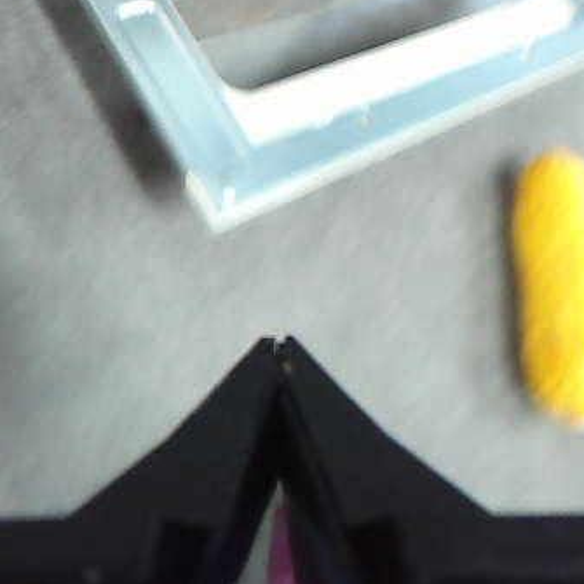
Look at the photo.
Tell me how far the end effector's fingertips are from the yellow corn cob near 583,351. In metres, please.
0.256 m

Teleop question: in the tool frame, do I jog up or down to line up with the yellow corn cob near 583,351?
down

